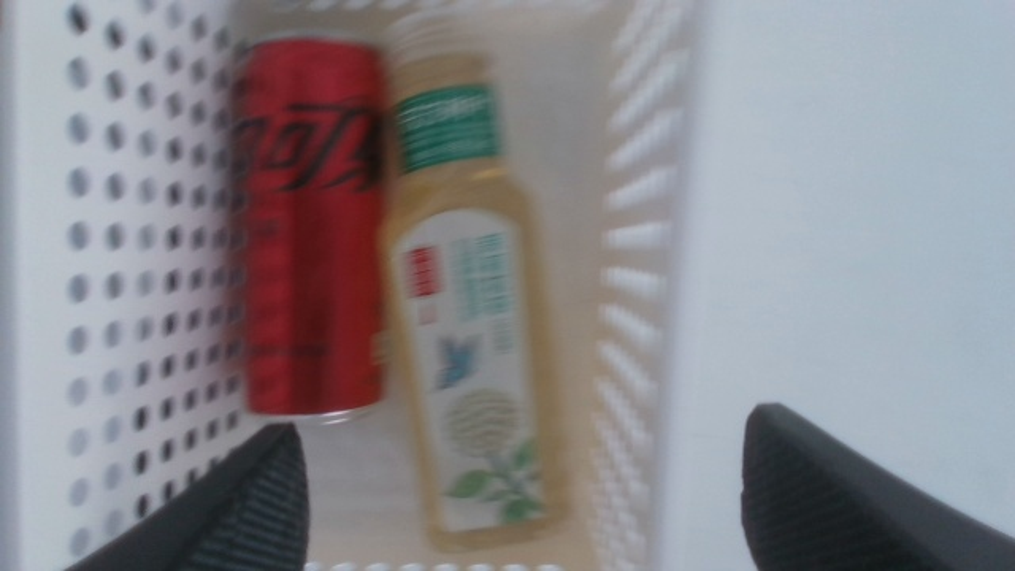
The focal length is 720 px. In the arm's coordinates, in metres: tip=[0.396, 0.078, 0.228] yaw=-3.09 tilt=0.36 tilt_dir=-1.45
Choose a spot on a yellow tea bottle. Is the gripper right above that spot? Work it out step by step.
Yellow tea bottle: at (470, 332)
Where the gripper would land: (531, 373)
Error right in the image ~ -0.020 m
Error up in the image ~ 0.015 m
Image right, in the arm's axes = (cos(yaw), sin(yaw)) = (cos(-3.09), sin(-3.09)) = (-0.999, -0.052)
Image up, in the arm's axes = (-sin(yaw), cos(yaw)) = (0.052, -0.999)
Move = error right * image right + error up * image up = -0.020 * (-0.999, -0.052) + 0.015 * (0.052, -0.999) = (0.021, -0.014) m
Target = tip + move = (0.396, 0.078) + (0.021, -0.014) = (0.417, 0.064) m
Distance to move = sqrt(0.021**2 + (-0.014)**2) = 0.025 m
Lined up (within 0.02 m)? 0.025 >= 0.02, so no
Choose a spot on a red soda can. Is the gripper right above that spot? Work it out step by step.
Red soda can: at (310, 238)
Where the gripper would land: (531, 373)
Error right in the image ~ -0.074 m
Error up in the image ~ 0.049 m
Image right, in the arm's axes = (cos(yaw), sin(yaw)) = (cos(-3.09), sin(-3.09)) = (-0.999, -0.052)
Image up, in the arm's axes = (-sin(yaw), cos(yaw)) = (0.052, -0.999)
Move = error right * image right + error up * image up = -0.074 * (-0.999, -0.052) + 0.049 * (0.052, -0.999) = (0.076, -0.045) m
Target = tip + move = (0.396, 0.078) + (0.076, -0.045) = (0.472, 0.033) m
Distance to move = sqrt(0.076**2 + (-0.045)**2) = 0.088 m
Lined up (within 0.02 m)? 0.088 >= 0.02, so no
